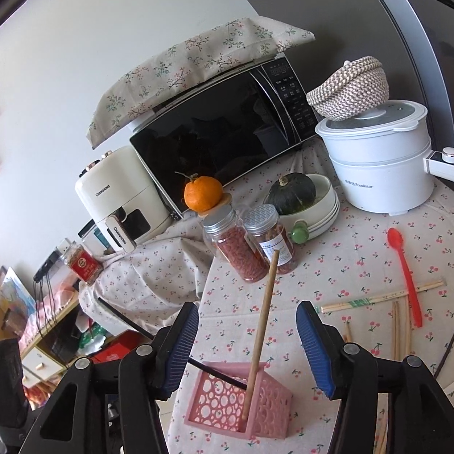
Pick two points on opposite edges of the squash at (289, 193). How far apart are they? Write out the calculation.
Physical size ≈ 9.9 cm
Endpoints: (267, 200), (315, 186)
Apparent size = √((315 - 267)² + (200 - 186)²) = 50 px
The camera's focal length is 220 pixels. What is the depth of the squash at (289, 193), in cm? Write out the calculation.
Depth = focal length · physical size / apparent size = 220 · 9.9 / 50 = 43.6 cm
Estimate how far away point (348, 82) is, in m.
0.260
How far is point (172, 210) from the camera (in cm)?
63.4
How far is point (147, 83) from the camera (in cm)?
35.4
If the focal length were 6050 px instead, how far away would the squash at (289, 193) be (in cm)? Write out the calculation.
Depth = focal length · physical size / apparent size = 6050 · 9.9 / 50 = 1197.9 cm
